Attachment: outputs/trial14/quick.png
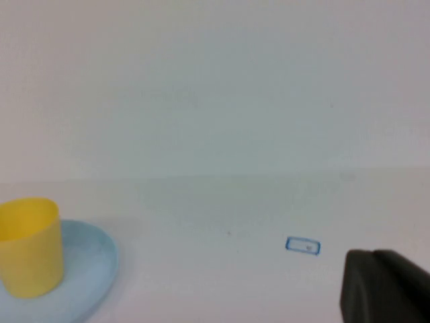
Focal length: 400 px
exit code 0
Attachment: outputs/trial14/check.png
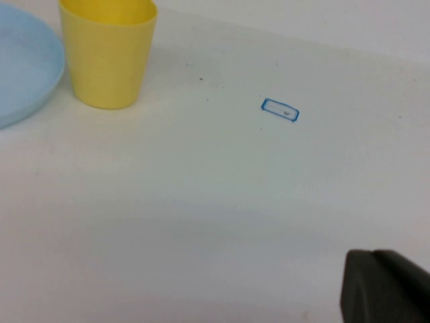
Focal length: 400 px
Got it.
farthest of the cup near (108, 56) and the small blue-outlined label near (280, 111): The small blue-outlined label.
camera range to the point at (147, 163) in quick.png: 606 millimetres.
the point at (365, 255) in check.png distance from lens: 108 millimetres.
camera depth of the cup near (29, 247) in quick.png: 358 millimetres.
